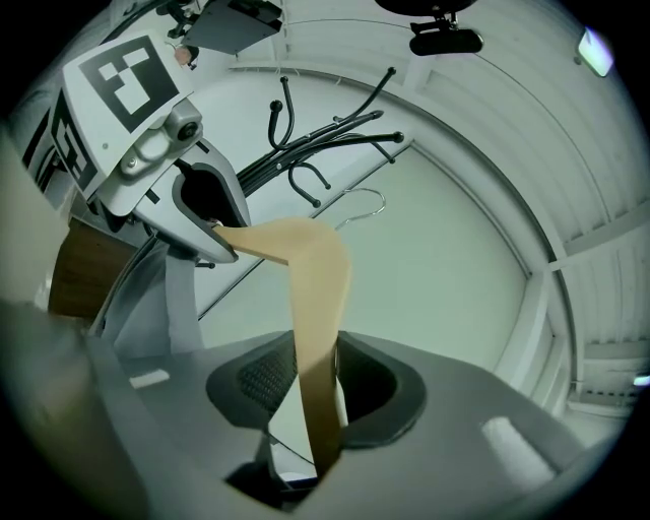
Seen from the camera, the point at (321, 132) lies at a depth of 31 cm.
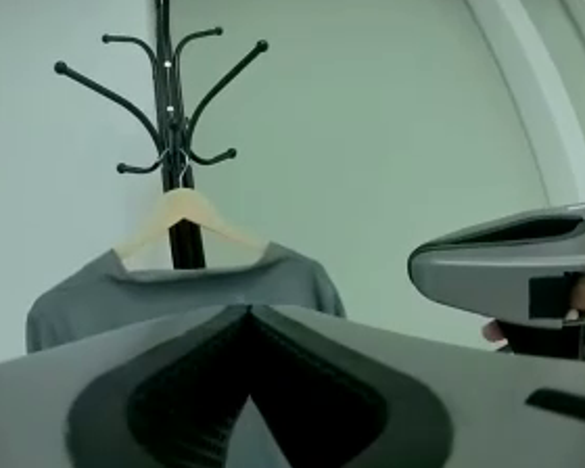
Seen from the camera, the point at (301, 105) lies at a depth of 111 cm.
